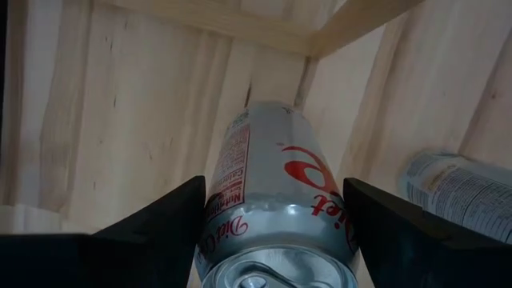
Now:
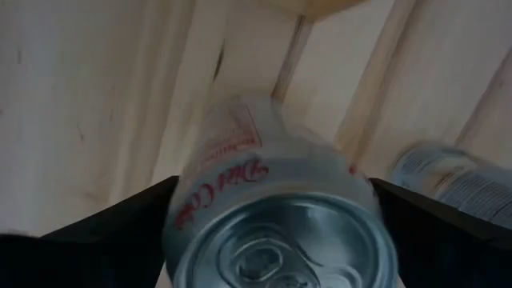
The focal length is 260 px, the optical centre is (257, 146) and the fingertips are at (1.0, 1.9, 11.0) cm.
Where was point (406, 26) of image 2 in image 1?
[396, 56]
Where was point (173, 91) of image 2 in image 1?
[215, 117]
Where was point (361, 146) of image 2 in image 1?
[369, 154]
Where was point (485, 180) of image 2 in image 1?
[470, 174]
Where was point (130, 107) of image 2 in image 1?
[184, 131]
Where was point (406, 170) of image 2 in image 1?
[410, 173]
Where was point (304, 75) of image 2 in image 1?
[315, 101]
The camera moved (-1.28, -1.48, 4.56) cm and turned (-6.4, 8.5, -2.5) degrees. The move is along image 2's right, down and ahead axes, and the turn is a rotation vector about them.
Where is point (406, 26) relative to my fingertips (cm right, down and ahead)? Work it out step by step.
Match in image 1: (396, 56)
Lens distortion: small
With the camera's turn undone = (396, 56) rotated by (6.4, -8.5, 2.5) degrees = (359, 35)
Parallax in x = 359 - 406 = -47 px
Pixels from centre = 359 - 257 = 102 px
Depth = (focal length × move right - pixels from centre × move ahead) / parallax = (260 × (-1.28) - 102 × 4.56) / (-47) = (-332.8 - 465.12) / (-47) = -797.92 / (-47) = 17.0 cm
Right of the camera ≈ 9.9 cm
Down from the camera ≈ -7.9 cm
From the fingertips = (right, down, depth) - fingertips = (9.9, -7.9, 17.0) - (1.0, 1.9, 11.0) = (8.9, -9.8, 6.0) cm
Would the fingertips close on that exact spot? no
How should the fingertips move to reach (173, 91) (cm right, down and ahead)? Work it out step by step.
Match in image 1: (215, 117)
Lens distortion: small
With the camera's turn undone = (215, 117) rotated by (6.4, -8.5, 2.5) degrees = (175, 83)
Parallax in y = 83 - 91 = -8 px, too small to triangulate
Depth ≈ 16.2 cm
Right of the camera = (x - centre x) × depth / focal length = (173 - 257) × 16.2 / 260 = -5.2 cm
Down from the camera = (y - centre y) × depth / focal length = (91 - 146) × 16.2 / 260 = -3.4 cm
From the fingertips = (right, down, depth) - fingertips = (-5.2, -3.4, 16.2) - (1.0, 1.9, 11.0) = (-6.2, -5.3, 5.2) cm
Would the fingertips close on that exact spot? no
